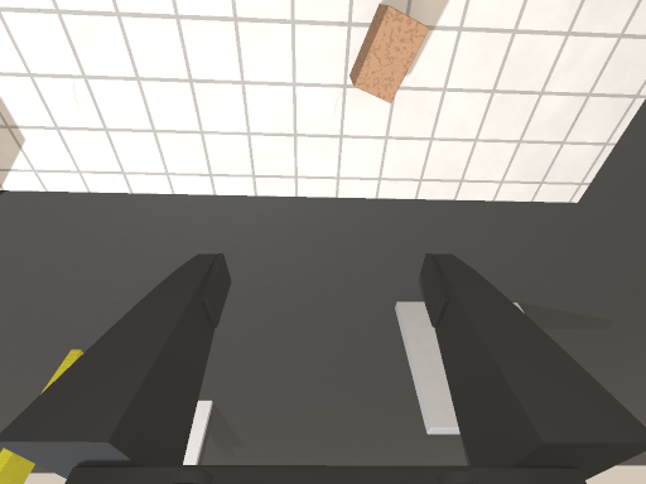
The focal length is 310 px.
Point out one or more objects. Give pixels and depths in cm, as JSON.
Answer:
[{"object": "box", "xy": [387, 52], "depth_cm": 29.2}]

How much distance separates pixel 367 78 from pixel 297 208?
1.081m

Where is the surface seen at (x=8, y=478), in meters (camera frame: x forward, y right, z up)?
(1.552, -1.598, -1.201)

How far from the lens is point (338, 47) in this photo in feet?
1.105

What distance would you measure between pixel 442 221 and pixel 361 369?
137.4 centimetres

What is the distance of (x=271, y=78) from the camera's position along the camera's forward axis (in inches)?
13.97

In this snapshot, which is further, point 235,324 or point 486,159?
point 235,324

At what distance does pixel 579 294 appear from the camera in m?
1.785

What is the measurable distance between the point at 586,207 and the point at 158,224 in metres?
1.971

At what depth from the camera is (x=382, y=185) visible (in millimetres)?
446

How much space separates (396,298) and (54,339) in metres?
2.177

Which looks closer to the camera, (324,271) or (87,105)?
(87,105)

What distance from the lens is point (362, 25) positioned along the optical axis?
325 mm

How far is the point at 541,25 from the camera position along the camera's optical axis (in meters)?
0.328

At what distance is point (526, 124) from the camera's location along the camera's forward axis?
39.4 centimetres

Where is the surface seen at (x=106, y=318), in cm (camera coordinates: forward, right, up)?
(183.6, -129.9, -45.8)

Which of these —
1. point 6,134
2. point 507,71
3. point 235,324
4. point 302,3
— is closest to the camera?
point 302,3

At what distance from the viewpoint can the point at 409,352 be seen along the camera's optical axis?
1.551m
